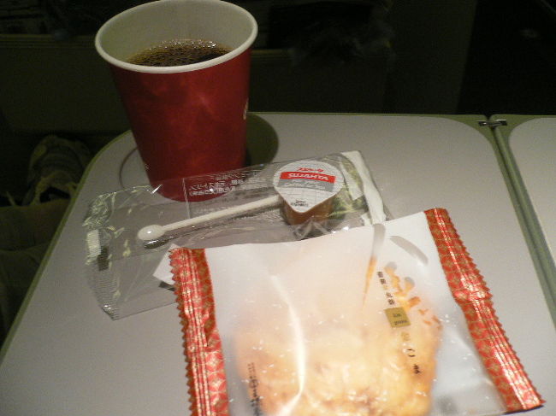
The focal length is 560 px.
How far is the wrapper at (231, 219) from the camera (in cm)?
29.0
